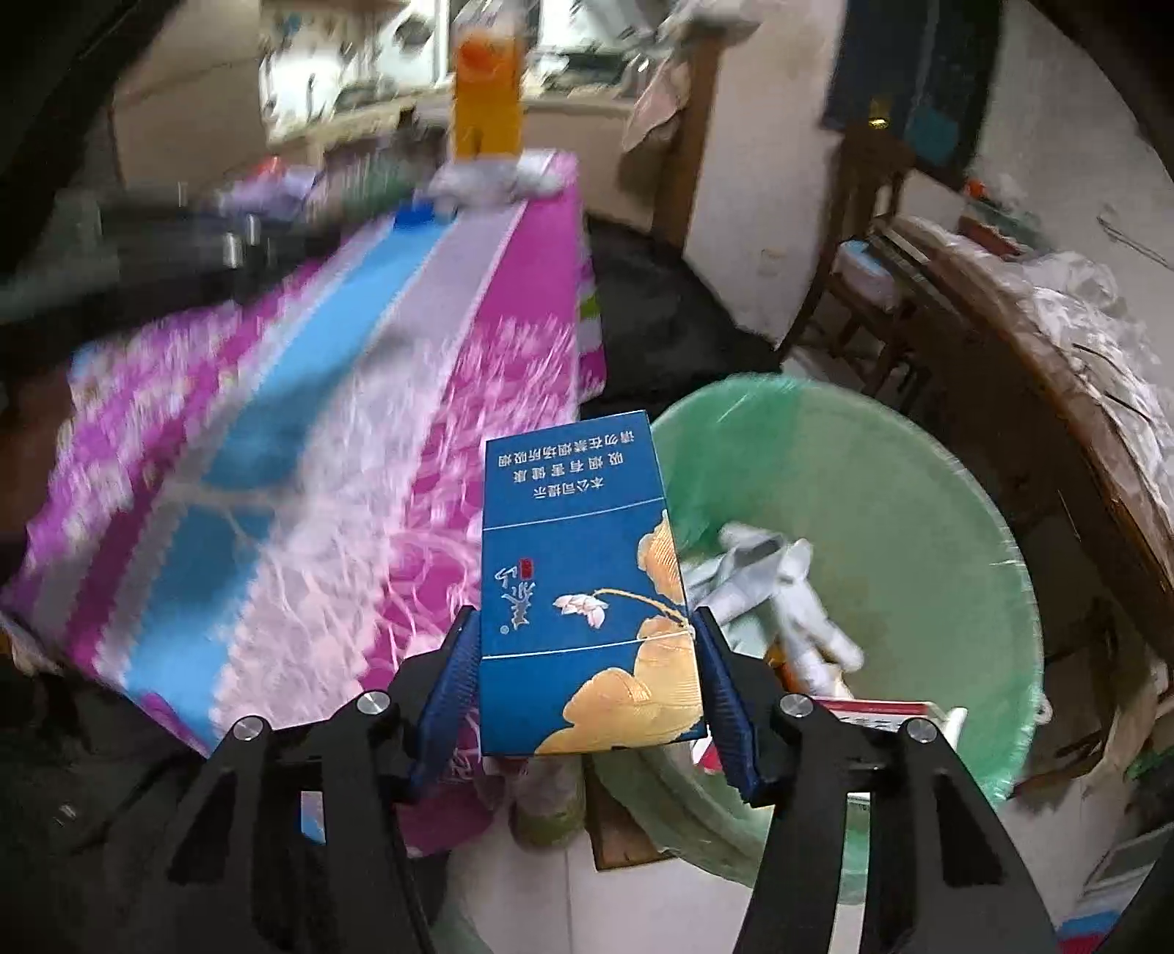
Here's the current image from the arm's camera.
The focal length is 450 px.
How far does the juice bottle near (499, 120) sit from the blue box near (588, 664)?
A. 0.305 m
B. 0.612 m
B. 0.612 m
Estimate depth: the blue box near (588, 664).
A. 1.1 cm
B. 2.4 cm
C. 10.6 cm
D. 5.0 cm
C. 10.6 cm
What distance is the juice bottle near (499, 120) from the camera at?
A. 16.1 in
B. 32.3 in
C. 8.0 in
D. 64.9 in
A. 16.1 in
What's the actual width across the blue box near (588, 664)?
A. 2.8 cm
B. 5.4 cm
B. 5.4 cm
